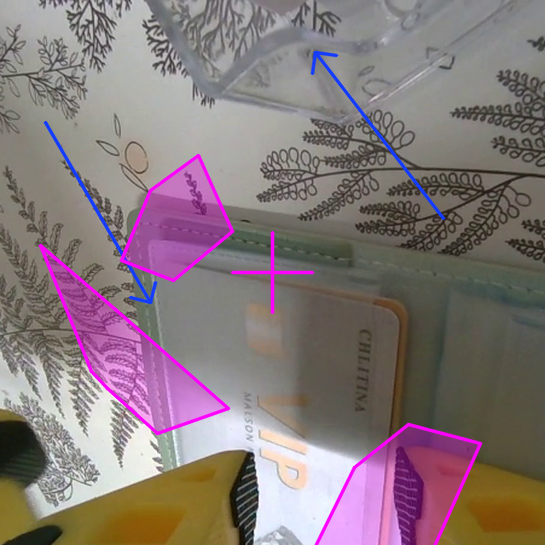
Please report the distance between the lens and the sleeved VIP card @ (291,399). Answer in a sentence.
I'd estimate 98 mm.

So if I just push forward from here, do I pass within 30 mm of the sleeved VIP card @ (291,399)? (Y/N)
Y

